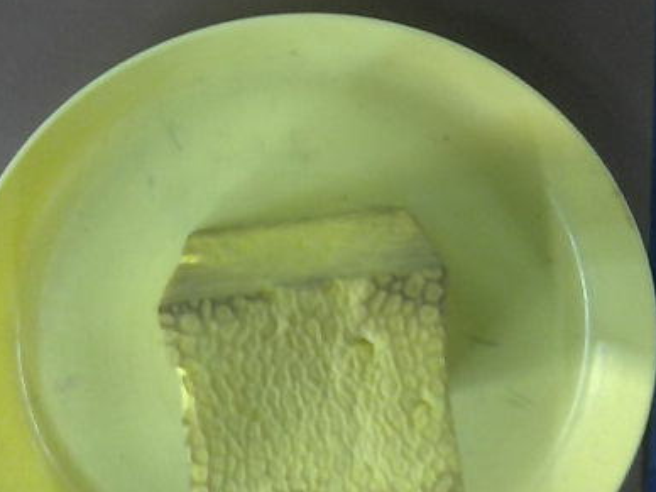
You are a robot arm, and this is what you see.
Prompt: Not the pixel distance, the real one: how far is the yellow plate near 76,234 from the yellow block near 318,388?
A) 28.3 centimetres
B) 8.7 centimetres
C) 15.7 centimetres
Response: B)

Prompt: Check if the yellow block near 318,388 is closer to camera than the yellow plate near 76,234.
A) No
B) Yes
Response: B)

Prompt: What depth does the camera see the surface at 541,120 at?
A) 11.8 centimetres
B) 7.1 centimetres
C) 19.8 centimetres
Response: C)

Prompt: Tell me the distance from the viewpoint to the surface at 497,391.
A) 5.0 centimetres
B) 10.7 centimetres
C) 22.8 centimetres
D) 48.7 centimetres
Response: C)

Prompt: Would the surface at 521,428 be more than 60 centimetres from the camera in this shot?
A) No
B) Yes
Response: A)

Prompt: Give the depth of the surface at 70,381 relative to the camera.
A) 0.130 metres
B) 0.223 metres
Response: B)

